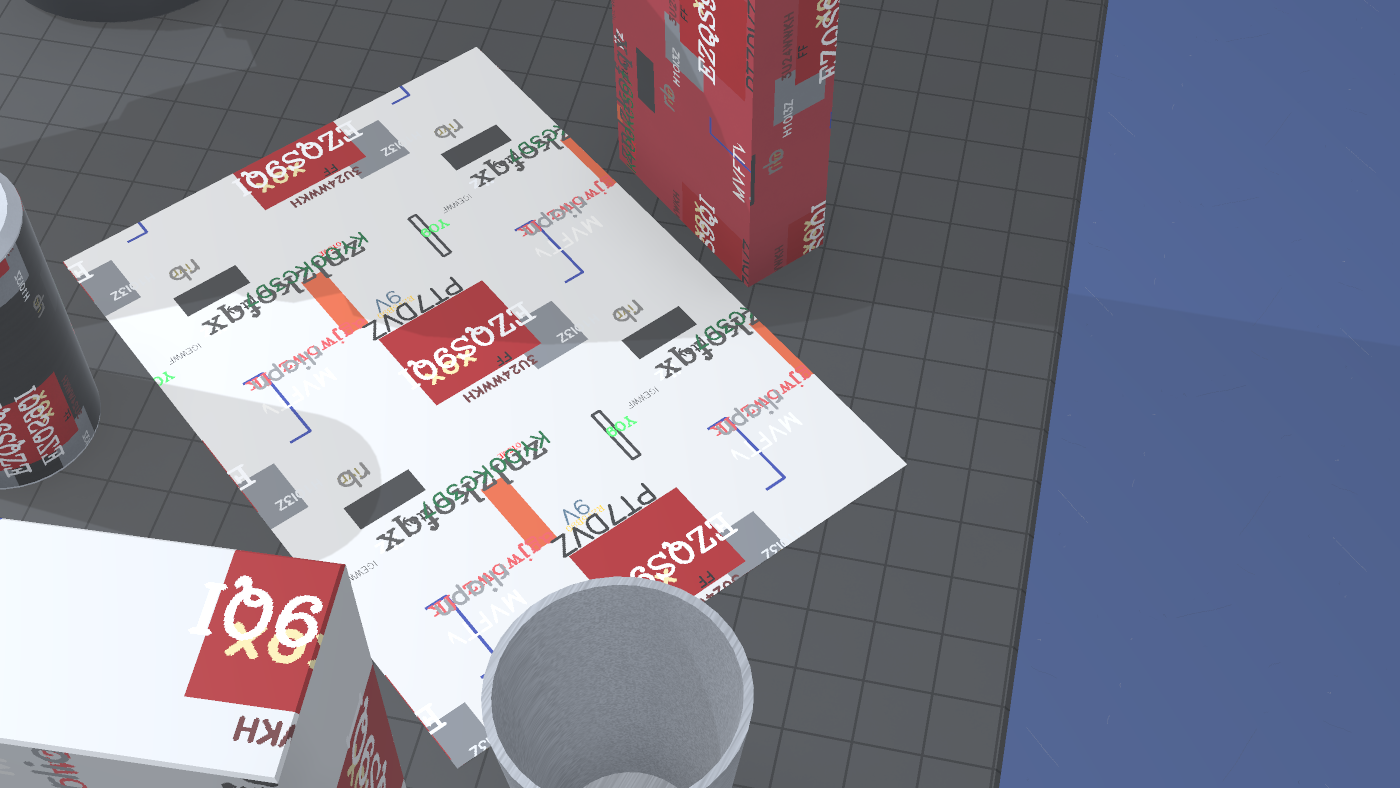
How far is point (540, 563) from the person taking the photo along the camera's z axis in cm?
75.5

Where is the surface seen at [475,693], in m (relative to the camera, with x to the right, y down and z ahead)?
(-0.081, 0.108, 0.722)

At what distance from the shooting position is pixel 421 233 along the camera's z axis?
854 mm

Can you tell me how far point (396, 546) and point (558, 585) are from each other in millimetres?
64

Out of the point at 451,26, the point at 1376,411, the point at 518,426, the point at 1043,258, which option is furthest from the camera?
the point at 1376,411

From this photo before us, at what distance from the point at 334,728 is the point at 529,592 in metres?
0.31

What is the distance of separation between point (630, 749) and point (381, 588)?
0.12 meters

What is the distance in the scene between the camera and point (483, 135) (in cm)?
88.9

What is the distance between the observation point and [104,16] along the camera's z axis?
925 mm

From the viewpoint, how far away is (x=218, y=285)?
837mm

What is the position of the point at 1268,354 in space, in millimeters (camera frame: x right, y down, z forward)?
(506, -35, 1791)

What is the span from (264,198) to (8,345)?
175 millimetres

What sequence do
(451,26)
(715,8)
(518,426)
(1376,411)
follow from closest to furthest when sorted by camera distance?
(715,8) < (518,426) < (451,26) < (1376,411)

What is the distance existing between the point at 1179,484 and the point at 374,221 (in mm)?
1021

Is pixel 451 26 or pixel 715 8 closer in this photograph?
pixel 715 8

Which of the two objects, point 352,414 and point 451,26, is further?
point 451,26

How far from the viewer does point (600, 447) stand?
2.582 feet

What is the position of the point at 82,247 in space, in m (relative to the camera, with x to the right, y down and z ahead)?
(-0.261, -0.062, 0.850)

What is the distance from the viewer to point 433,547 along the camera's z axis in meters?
0.76

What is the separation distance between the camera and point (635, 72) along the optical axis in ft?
2.69

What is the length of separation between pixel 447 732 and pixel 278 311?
210 mm

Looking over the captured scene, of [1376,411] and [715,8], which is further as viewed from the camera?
[1376,411]

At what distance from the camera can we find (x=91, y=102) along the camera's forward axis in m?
0.90
